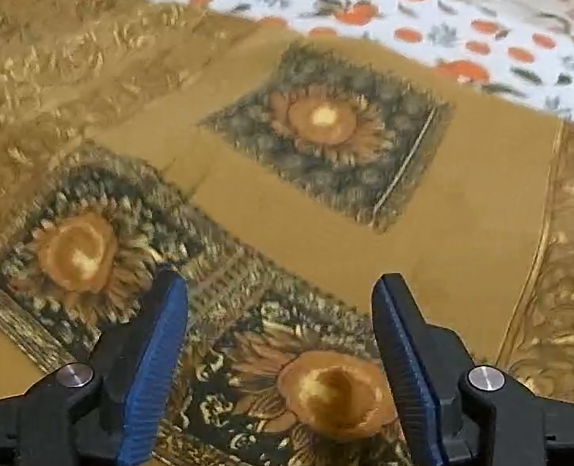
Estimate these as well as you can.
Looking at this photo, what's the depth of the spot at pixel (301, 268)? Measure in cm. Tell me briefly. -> Around 18.5 centimeters.
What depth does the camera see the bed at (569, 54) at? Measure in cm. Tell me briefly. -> Somewhere near 31.4 centimeters.
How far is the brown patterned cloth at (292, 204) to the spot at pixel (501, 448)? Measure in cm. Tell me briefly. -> About 15.3 centimeters, straight-line.
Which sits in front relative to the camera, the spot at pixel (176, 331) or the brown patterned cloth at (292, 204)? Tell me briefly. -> The nearer one is the spot at pixel (176, 331).
